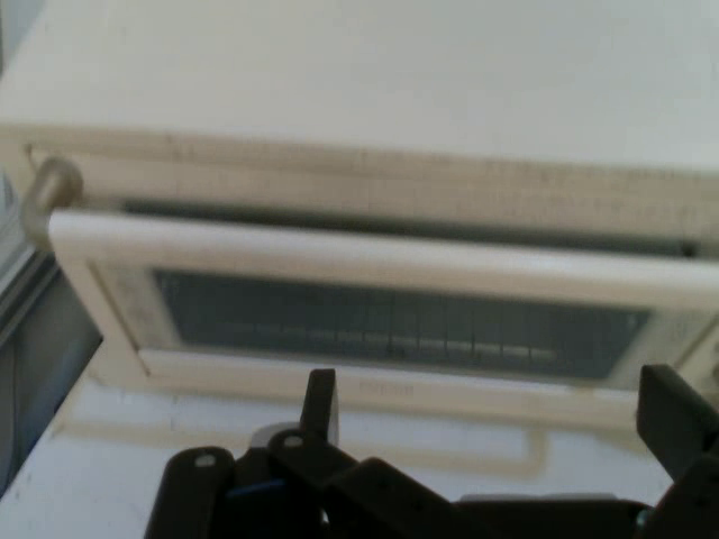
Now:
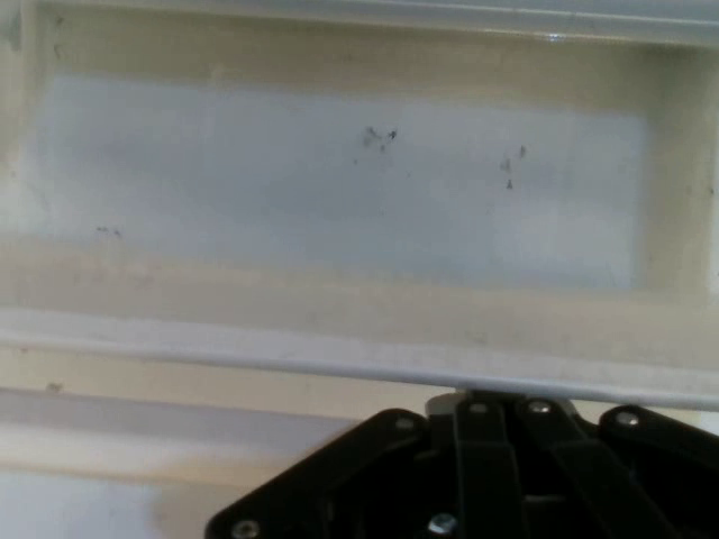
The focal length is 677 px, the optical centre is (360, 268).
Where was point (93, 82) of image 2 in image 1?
[198, 436]
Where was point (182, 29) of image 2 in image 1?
[258, 397]
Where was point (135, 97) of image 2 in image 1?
[226, 446]
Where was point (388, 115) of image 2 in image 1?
[394, 459]
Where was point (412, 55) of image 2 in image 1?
[410, 416]
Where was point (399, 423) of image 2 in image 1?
on the gripper
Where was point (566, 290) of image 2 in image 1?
out of view
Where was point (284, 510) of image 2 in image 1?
on the gripper
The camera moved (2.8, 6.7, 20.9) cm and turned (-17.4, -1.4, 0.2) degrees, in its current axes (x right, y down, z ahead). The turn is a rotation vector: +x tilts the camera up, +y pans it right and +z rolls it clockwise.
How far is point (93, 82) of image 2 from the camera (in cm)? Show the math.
In image 1: (198, 436)
Lens distortion: small
Without the rotation = (198, 436) rotated by (17.4, 1.4, -0.2) degrees = (220, 227)
Parallax in y = 227 - 82 = 145 px
Pixels from centre = 227 - 268 = -41 px
Depth = (focal length × move down - pixels from centre × move ahead) / parallax = (677 × 6.7 - (-41) × 20.9) / 145 = (4535.9 - (-856.9)) / 145 = 5392.8 / 145 = 37.2 cm
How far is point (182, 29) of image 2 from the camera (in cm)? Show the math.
In image 1: (258, 397)
Lens distortion: small
Without the rotation = (258, 397) rotated by (17.4, 1.4, -0.2) degrees = (276, 190)
Parallax in y = 190 - 29 = 161 px
Pixels from centre = 190 - 268 = -78 px
Depth = (focal length × move down - pixels from centre × move ahead) / parallax = (677 × 6.7 - (-78) × 20.9) / 161 = (4535.9 - (-1630.2)) / 161 = 6166.1 / 161 = 38.3 cm
